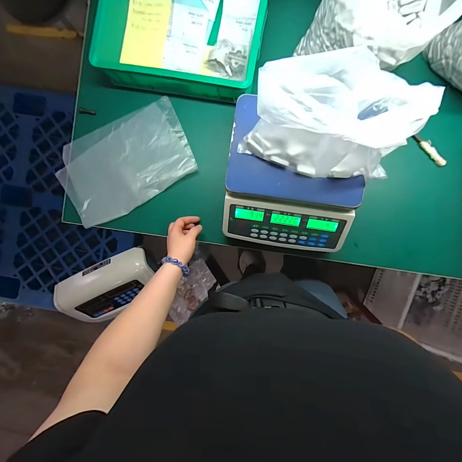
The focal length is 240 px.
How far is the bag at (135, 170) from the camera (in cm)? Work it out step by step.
Endpoints: (66, 195), (186, 137)
Actual size ≈ 32.2 cm
Apparent size = √((186 - 66)² + (195 - 137)²) = 133 px
Depth = focal length × actual size / apparent size = 240 × 32.2 / 133 = 58.1 cm
